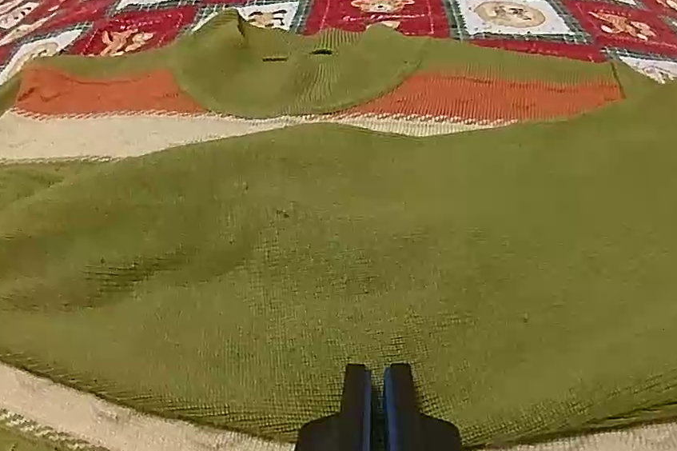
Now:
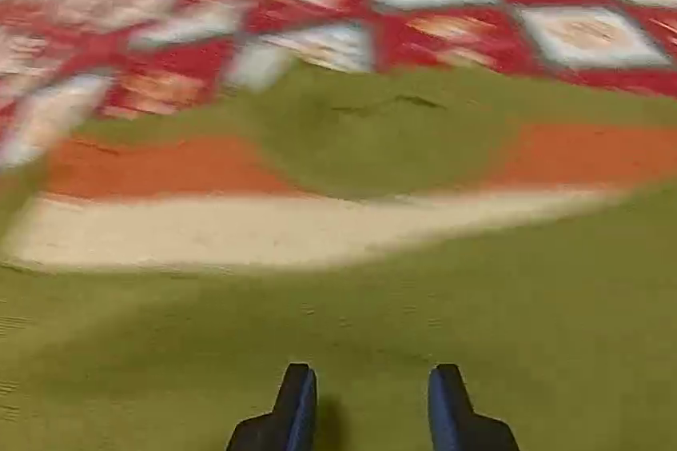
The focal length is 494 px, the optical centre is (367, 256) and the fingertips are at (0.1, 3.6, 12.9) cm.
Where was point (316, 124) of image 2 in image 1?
[233, 65]
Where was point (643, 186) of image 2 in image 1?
[522, 125]
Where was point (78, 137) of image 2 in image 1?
[46, 67]
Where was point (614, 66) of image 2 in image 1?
[521, 36]
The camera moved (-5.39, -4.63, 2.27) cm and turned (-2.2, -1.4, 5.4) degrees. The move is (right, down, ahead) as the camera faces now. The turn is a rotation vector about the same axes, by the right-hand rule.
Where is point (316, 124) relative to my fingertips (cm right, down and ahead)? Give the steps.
In image 1: (233, 65)
Lens distortion: too large to triangulate
Depth by eye ≈ 22.7 cm
Right of the camera = (x − centre x) × depth / focal length = (316 − 367) × 22.7 / 494 = -2.3 cm
Down from the camera = (y − centre y) × depth / focal length = (124 − 256) × 22.7 / 494 = -6.1 cm
Offset = (right, down, depth) − fingertips = (-2.3, -6.1, 22.7) − (0.1, 3.6, 12.9) = (-2.4, -9.7, 9.8) cm
Would the fingertips close on that exact spot? no
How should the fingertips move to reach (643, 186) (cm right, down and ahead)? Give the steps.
In image 1: (522, 125)
Lens distortion: too large to triangulate
Depth by eye ≈ 18.2 cm
Right of the camera ≈ 11.5 cm
Down from the camera ≈ -2.9 cm
Offset = (right, down, depth) − fingertips = (11.5, -2.9, 18.2) − (0.1, 3.6, 12.9) = (11.4, -6.5, 5.3) cm
Would the fingertips close on that exact spot? no
